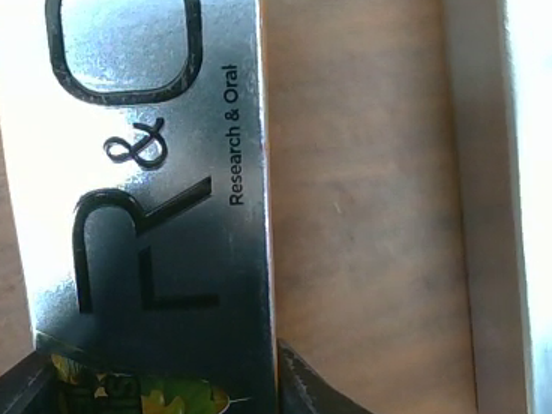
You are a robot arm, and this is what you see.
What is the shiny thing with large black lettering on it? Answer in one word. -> Carton
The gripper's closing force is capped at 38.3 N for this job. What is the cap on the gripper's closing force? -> 38.3 N
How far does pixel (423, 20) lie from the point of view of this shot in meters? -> 0.160
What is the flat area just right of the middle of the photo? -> A brown wooden-looking surface
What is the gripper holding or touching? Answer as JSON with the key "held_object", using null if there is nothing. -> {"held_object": "silver carton"}
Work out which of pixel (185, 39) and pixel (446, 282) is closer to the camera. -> pixel (185, 39)
